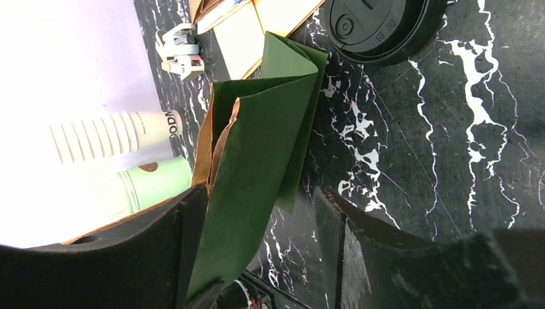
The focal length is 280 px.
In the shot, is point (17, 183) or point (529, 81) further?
point (17, 183)

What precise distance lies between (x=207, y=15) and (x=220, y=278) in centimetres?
34.0

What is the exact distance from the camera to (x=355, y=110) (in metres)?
0.276

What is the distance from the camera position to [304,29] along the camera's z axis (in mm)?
301

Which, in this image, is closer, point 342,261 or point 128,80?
point 342,261

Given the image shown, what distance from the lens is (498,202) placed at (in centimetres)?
20.2

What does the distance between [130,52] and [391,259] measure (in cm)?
83.1

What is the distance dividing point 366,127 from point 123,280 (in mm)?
249

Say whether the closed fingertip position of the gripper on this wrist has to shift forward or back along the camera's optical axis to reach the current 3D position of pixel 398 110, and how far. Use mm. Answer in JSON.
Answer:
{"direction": "forward", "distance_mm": 93}

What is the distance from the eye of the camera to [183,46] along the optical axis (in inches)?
18.92

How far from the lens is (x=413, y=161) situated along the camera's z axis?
243 mm

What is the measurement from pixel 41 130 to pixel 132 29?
33.0cm

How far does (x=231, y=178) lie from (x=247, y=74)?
0.248 metres

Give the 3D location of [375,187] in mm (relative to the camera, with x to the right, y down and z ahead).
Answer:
(104, 30, 281)

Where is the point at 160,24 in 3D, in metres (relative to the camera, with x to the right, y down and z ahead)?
(-0.243, -0.288, 0.601)

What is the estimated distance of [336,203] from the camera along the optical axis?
112 mm

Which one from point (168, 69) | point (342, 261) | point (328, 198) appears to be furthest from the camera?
point (168, 69)

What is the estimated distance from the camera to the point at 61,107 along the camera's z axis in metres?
0.641

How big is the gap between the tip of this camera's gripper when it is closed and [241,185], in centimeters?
5.1

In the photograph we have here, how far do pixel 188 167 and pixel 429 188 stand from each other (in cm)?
56.5

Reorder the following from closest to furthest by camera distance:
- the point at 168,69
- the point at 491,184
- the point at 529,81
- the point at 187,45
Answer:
the point at 529,81 < the point at 491,184 < the point at 187,45 < the point at 168,69

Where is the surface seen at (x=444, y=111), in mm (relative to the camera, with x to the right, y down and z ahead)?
(133, -35, 214)

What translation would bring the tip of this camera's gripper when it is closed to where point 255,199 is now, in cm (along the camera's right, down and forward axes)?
(-0.6, 1.6, 7.8)

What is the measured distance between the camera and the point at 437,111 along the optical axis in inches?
8.59

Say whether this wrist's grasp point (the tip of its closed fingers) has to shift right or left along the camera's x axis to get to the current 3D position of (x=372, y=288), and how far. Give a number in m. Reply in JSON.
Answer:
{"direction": "right", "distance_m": 0.032}

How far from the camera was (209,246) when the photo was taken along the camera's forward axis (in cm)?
20.2

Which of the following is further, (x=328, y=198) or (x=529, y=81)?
(x=529, y=81)
